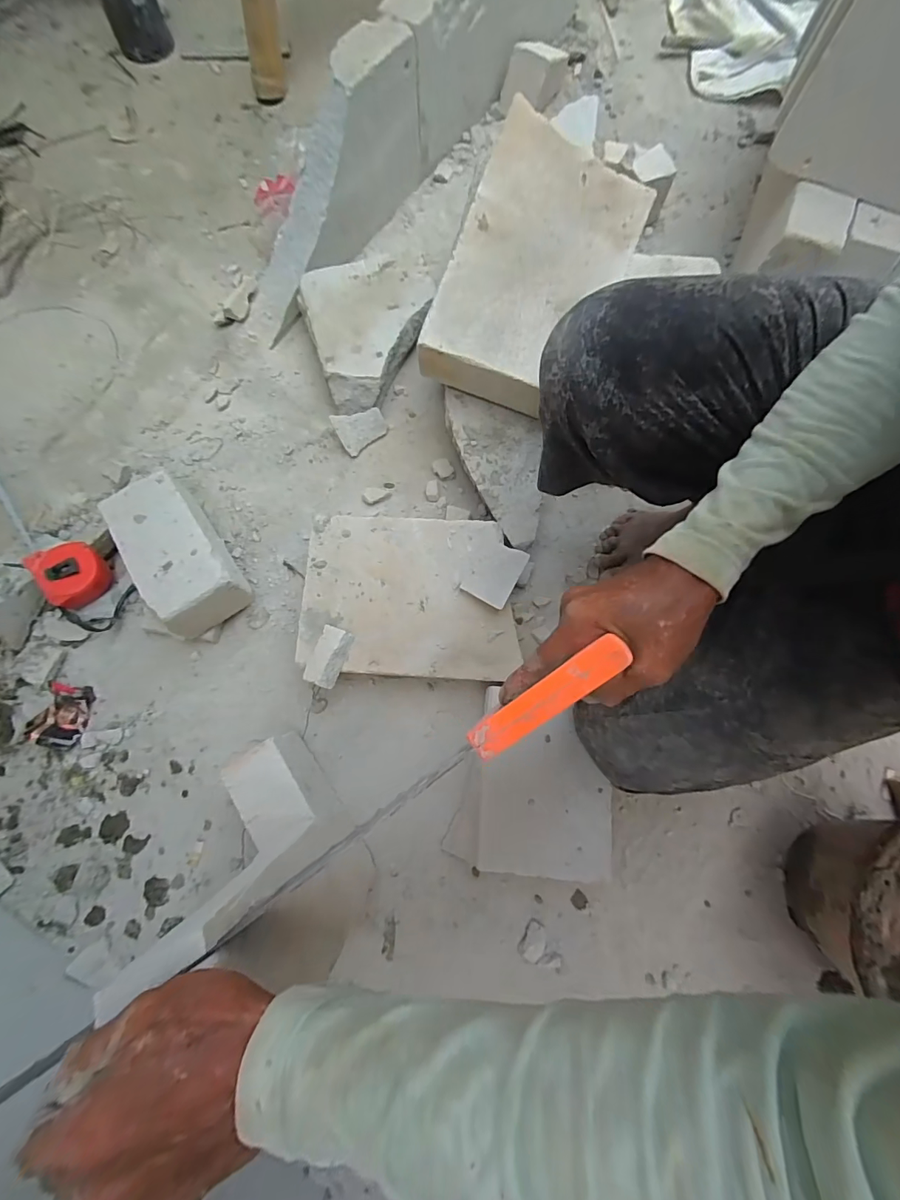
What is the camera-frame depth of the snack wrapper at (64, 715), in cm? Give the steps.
Edge pixels: (69, 685), (49, 747)
Actual size parallel to the image plane ~ 8.5 cm
Apparent size = sqrt((69 - 49)**2 + (747 - 685)**2) = 65 px
Focal length ~ 450 px
Depth = focal length * actual size / apparent size = 450 * 8.5 / 65 = 58.8 cm
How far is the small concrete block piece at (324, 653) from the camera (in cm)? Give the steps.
Edge pixels: (341, 629), (315, 687)
Actual size parallel to the image plane ~ 7.6 cm
Apparent size = sqrt((341 - 315)**2 + (687 - 629)**2) = 64 px
Depth = focal length * actual size / apparent size = 450 * 7.6 / 64 = 53.4 cm
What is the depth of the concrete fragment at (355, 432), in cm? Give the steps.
Edge pixels: (338, 439), (382, 414)
Actual size parallel to the image plane ~ 7.8 cm
Apparent size = sqrt((382 - 338)**2 + (439 - 414)**2) = 51 px
Depth = focal length * actual size / apparent size = 450 * 7.8 / 51 = 68.8 cm
